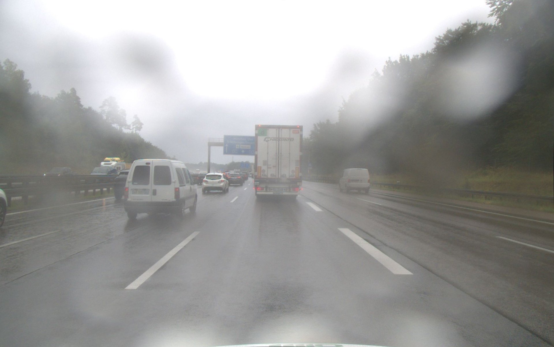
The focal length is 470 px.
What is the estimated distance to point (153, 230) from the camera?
46.7 feet

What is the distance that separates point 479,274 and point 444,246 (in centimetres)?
288

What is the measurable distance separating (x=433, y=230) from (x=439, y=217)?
3.88 meters

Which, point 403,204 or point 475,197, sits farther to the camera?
point 475,197

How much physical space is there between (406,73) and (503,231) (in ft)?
224

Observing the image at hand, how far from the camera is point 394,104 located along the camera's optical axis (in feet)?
223

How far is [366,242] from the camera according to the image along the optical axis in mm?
10445

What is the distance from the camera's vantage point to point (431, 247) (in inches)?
392

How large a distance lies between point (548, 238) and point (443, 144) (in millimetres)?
45514

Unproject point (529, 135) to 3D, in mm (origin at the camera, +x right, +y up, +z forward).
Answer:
(21511, 2906, 40400)

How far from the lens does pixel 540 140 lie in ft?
131

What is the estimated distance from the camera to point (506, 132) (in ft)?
150

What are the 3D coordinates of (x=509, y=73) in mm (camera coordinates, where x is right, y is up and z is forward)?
(23064, 9319, 47120)

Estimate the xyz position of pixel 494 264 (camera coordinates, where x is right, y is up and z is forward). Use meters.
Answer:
(3.71, -1.55, 8.11)

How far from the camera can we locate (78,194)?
2576 cm

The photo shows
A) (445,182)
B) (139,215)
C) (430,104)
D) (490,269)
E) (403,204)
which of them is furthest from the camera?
(430,104)

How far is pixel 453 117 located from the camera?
65.2 metres

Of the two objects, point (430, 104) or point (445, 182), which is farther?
point (430, 104)

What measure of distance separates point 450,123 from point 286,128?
33338 mm

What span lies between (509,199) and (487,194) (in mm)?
1801

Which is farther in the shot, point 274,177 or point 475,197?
point 475,197

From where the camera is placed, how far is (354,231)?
41.5 feet

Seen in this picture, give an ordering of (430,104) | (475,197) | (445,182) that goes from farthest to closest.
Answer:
(430,104)
(445,182)
(475,197)
